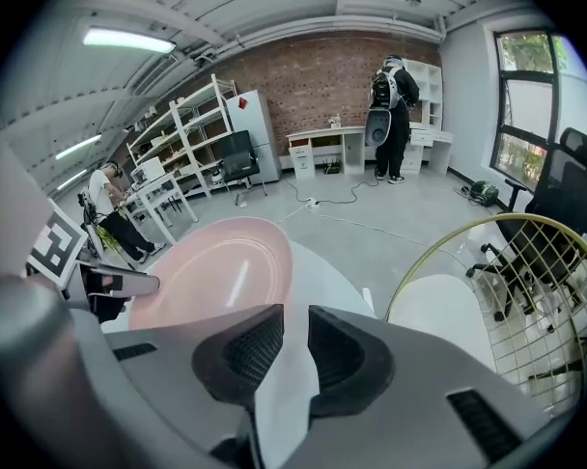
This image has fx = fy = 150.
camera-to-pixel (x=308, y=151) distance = 6.4 feet.
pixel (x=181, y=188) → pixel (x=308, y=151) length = 10.1 feet.
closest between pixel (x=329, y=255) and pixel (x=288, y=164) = Pixel (x=329, y=255).
